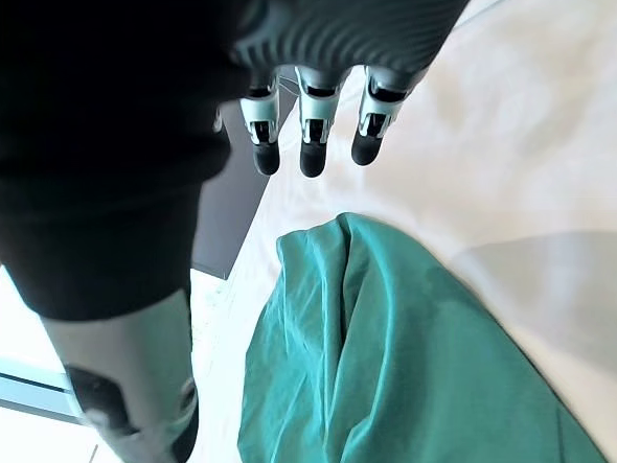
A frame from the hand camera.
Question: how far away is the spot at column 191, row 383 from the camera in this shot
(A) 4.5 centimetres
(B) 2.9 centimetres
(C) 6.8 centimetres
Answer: C

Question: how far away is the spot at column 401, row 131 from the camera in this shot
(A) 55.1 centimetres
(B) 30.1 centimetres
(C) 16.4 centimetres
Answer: B

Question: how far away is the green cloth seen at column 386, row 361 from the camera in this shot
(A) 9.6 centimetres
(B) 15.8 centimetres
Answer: B

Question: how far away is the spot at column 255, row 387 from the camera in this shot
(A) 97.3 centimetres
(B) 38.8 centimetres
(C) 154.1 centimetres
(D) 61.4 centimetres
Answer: B

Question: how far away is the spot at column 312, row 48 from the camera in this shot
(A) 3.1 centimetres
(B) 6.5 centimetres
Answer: B

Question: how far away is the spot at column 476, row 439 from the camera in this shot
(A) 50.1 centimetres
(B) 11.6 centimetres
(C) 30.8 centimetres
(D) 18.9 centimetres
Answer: B

